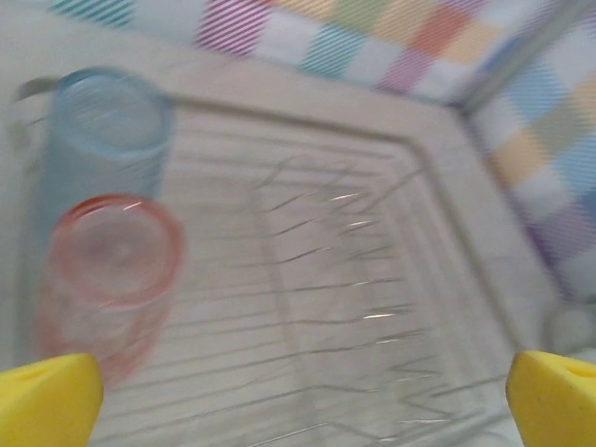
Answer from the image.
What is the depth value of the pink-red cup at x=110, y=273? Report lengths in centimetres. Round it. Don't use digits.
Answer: Nineteen centimetres
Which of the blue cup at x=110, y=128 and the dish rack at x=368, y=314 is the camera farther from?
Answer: The dish rack
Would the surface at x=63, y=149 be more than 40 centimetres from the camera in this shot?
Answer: No
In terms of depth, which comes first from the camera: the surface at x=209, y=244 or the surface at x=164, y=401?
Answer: The surface at x=164, y=401
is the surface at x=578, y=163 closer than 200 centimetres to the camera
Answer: Yes
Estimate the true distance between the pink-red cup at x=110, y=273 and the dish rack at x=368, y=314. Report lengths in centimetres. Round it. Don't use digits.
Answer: Thirty-three centimetres
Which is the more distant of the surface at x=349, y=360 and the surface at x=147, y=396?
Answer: The surface at x=349, y=360
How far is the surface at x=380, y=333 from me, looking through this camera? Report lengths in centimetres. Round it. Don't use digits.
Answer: Forty-five centimetres
